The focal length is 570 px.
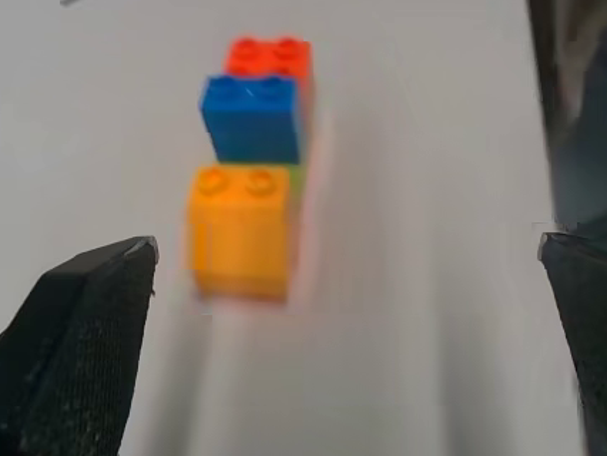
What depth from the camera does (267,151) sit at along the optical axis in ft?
0.641

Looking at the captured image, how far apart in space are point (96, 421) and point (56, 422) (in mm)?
10

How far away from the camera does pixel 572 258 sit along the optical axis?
9.4 cm

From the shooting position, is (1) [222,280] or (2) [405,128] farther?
(2) [405,128]

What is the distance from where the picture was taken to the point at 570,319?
9.4 centimetres

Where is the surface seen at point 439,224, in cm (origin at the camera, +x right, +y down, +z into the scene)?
(4.8, -0.1, 20.1)

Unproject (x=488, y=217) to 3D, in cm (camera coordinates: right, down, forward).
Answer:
(6.6, -0.4, 20.0)

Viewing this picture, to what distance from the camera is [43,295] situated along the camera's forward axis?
74 mm

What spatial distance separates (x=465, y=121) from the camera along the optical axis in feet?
0.742

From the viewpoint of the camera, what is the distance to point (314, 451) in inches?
6.48

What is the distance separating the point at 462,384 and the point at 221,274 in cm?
8.0

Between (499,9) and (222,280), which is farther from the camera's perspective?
(499,9)

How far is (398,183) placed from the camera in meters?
0.213

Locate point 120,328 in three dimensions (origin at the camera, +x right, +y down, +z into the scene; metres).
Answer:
(-0.028, 0.015, 0.086)

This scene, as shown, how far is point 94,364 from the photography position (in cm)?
7.6

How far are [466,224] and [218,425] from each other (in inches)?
4.20

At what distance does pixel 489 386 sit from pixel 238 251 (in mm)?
85

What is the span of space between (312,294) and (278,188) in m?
0.041

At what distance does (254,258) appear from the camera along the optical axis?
17.3 centimetres

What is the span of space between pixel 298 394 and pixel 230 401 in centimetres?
2.1
